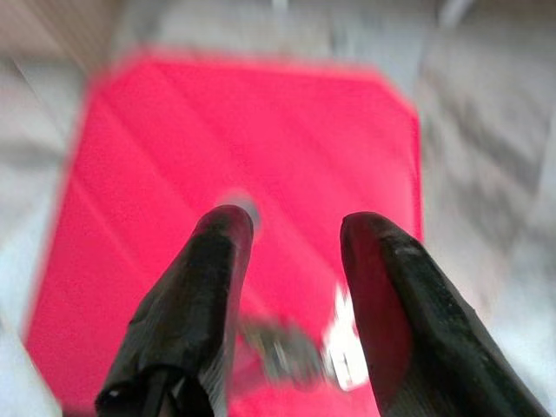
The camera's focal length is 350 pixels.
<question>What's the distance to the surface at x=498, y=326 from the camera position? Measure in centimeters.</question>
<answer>Maybe 65.6 cm.</answer>
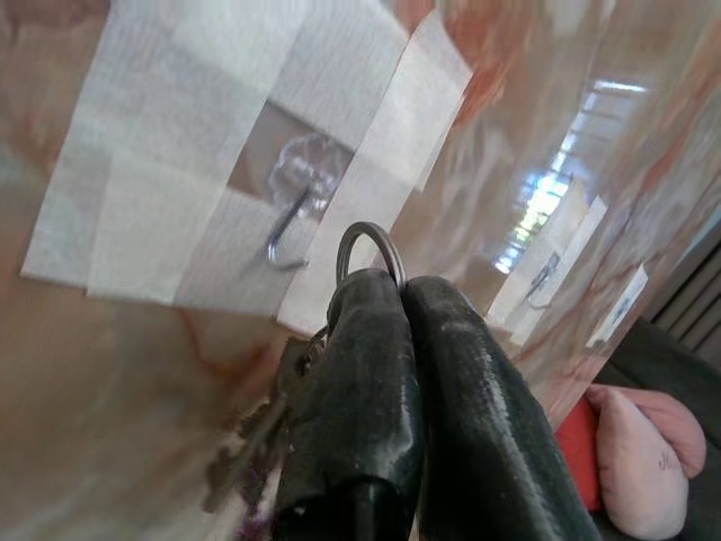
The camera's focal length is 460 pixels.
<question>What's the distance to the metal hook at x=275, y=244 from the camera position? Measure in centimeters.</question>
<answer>Maybe 12.0 cm.</answer>
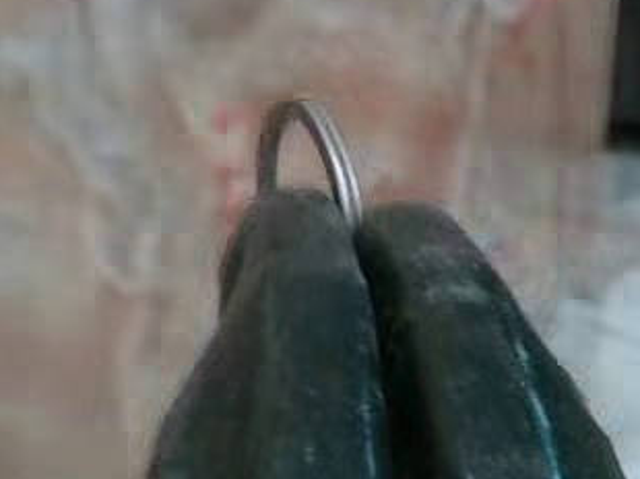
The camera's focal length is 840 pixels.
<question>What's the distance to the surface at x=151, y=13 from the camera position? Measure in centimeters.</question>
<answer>Maybe 25.6 cm.</answer>
